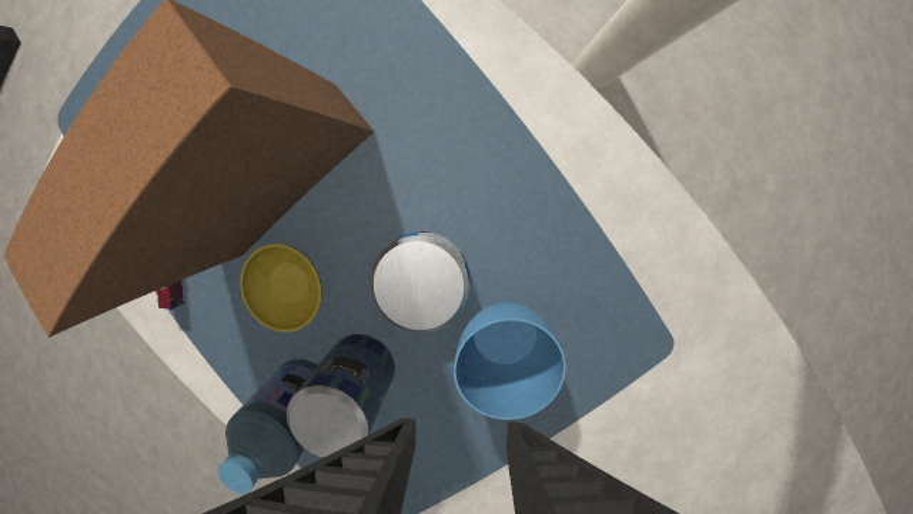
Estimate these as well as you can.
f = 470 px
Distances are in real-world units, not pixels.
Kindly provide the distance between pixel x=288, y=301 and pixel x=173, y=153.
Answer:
28.6 centimeters
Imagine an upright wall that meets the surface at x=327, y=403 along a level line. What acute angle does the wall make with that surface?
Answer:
89 deg
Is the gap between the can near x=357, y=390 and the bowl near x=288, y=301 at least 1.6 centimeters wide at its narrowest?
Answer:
yes
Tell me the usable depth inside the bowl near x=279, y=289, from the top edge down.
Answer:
2.3 centimeters
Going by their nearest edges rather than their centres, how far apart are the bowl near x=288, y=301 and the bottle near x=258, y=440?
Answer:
3.9 centimeters
